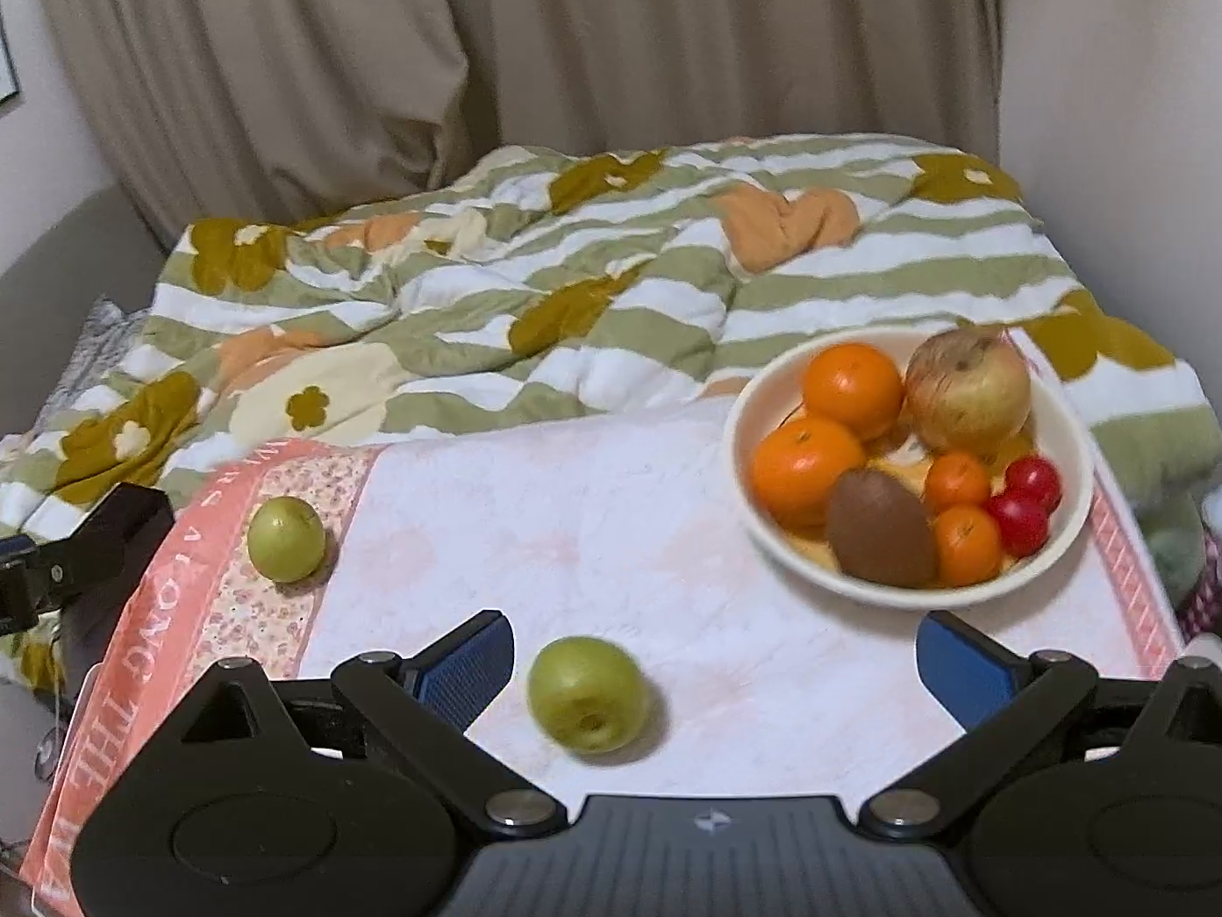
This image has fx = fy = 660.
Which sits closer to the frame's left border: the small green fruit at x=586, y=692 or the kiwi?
the small green fruit
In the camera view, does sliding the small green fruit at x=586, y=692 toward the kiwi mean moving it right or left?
right
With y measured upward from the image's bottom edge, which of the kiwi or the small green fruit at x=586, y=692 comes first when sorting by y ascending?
the small green fruit
